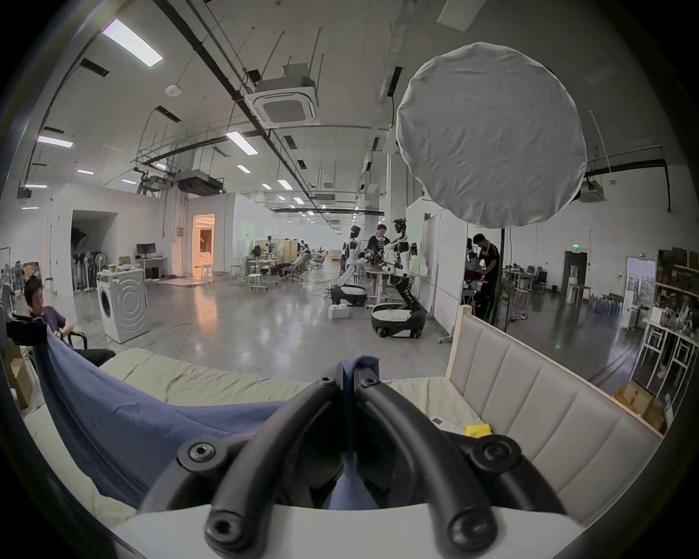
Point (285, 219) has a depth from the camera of six hundred ninety-two centimetres.
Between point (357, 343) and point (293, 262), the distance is four hundred sixty-nine centimetres.
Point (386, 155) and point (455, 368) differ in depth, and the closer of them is point (455, 368).
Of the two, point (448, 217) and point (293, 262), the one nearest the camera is point (448, 217).
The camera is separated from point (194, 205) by five hundred eighty-four centimetres.
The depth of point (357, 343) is two hundred forty-eight centimetres.
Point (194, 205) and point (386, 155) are six hundred ninety-seven centimetres apart.
